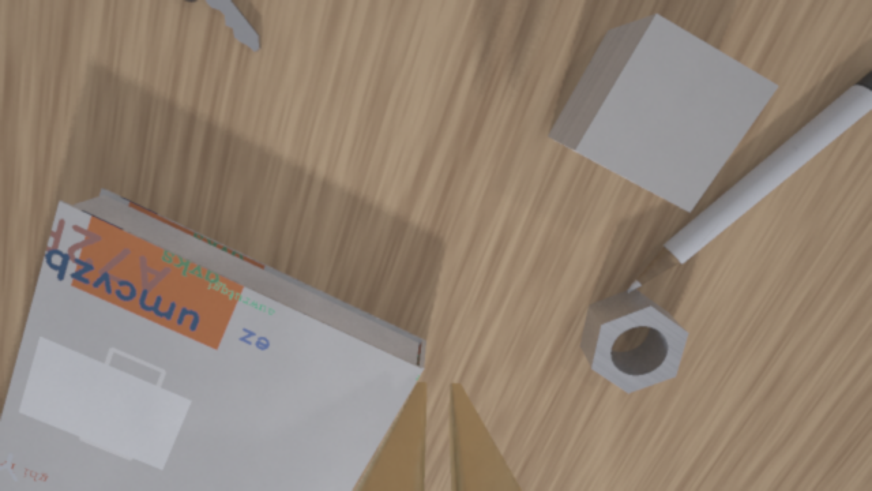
<question>In gripper-forward terms, how far away is the cube at 661,108 from the tips?</question>
<answer>8 mm</answer>
<question>Relative to my fingertips, how far to the side is the pen at 763,179?
A: right by 112 mm B: left by 112 mm</question>
<answer>A</answer>
<question>After going 12 mm forward, am I still short of the book at 191,367?
A: Yes B: No</question>
<answer>A</answer>
<question>Please tell me the depth of the nut at 638,360 as seen from the camera.
A: 131 mm B: 91 mm C: 189 mm</question>
<answer>C</answer>
<question>what correction lines the end effector up with the cube at 661,108? horizontal and vertical
A: right by 60 mm; up by 88 mm B: left by 60 mm; down by 88 mm C: left by 60 mm; up by 88 mm D: right by 60 mm; down by 88 mm</question>
<answer>A</answer>
<question>Which is closer to the end-of-arm tool, the surface at 613,381 or the surface at 70,156?
A: the surface at 613,381 B: the surface at 70,156</question>
<answer>A</answer>
